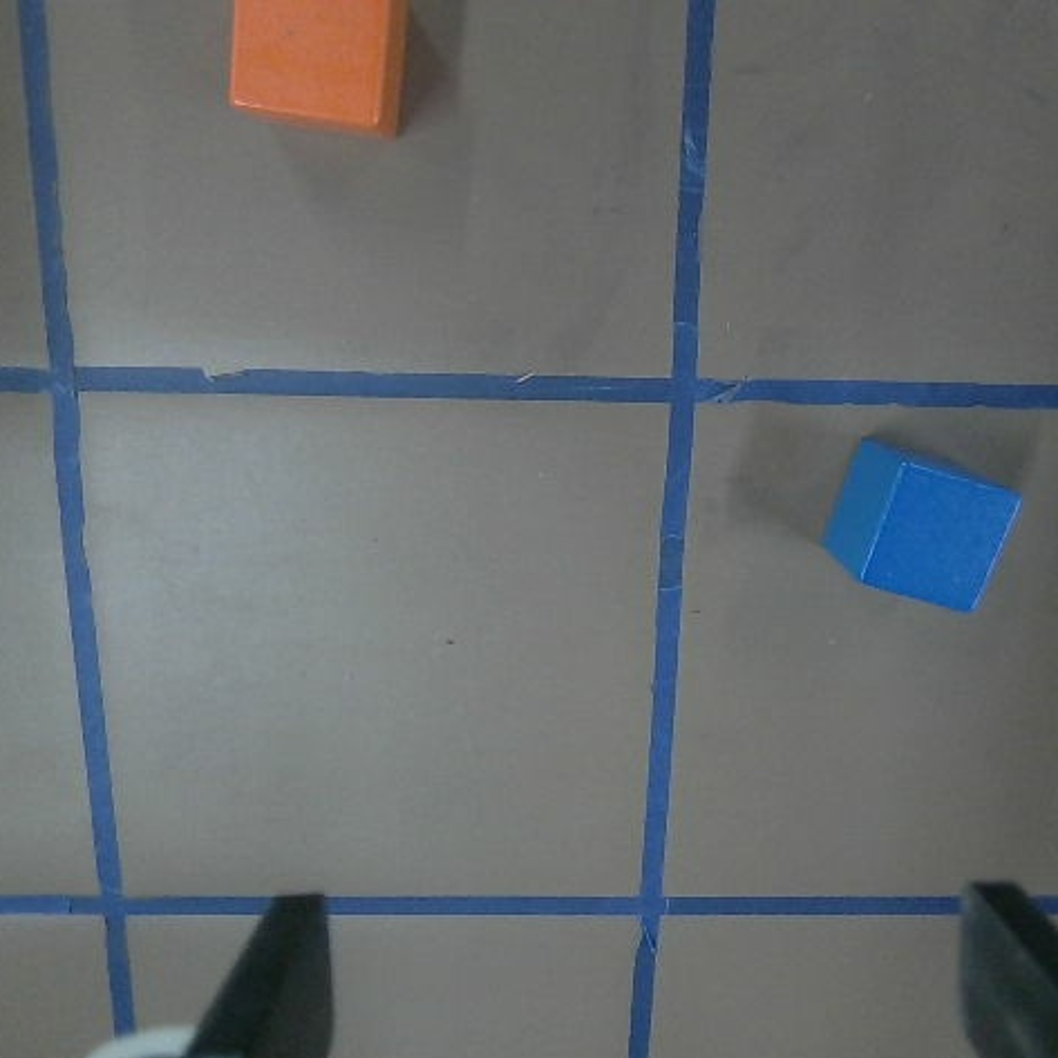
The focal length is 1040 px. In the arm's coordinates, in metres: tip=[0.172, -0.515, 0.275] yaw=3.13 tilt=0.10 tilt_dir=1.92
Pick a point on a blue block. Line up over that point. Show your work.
Blue block: at (922, 526)
Spot straight below the gripper: (566, 539)
Error right in the image ≈ 0.130 m
Error up in the image ≈ 0.012 m
Image right, in the arm's axes = (cos(yaw), sin(yaw)) = (cos(3.13), sin(3.13)) = (-1.000, 0.012)
Image up, in the arm's axes = (-sin(yaw), cos(yaw)) = (-0.012, -1.000)
Move = error right × image right + error up × image up = 0.130 × (-1.000, 0.012) + 0.012 × (-0.012, -1.000) = (-0.130, -0.010) m
Target = tip + move = (0.172, -0.515) + (-0.130, -0.010) = (0.042, -0.525) m
Length of the move = √((-0.130)² + (-0.010)²) = 0.130 m
Lined up before the move (within 0.02 m)? 0.130 ≥ 0.02, so no
